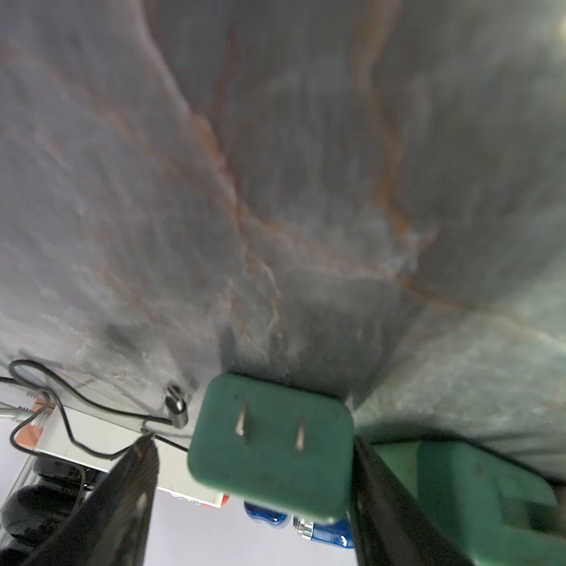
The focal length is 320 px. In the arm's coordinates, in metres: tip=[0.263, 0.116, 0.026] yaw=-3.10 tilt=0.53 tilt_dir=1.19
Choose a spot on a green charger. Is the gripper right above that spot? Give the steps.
Green charger: at (275, 435)
Going straight down, the gripper lands at: (262, 391)
Error right in the picture ~ 0.006 m
Error up in the picture ~ 0.018 m (measured in the arm's xy plane; from this camera angle, the point appears below the landing spot)
Picture right, in the arm's axes = (cos(yaw), sin(yaw)) = (cos(-3.10), sin(-3.10)) = (-0.999, -0.042)
Picture up, in the arm's axes = (-sin(yaw), cos(yaw)) = (0.042, -0.999)
Move = error right * picture right + error up * picture up = 0.006 * (-0.999, -0.042) + 0.018 * (0.042, -0.999) = (-0.005, -0.018) m
Target = tip + move = (0.263, 0.116) + (-0.005, -0.018) = (0.258, 0.098) m
Length of the move = sqrt((-0.005)**2 + (-0.018)**2) = 0.019 m
Lined up (within 0.02 m)? 0.019 < 0.02, so yes
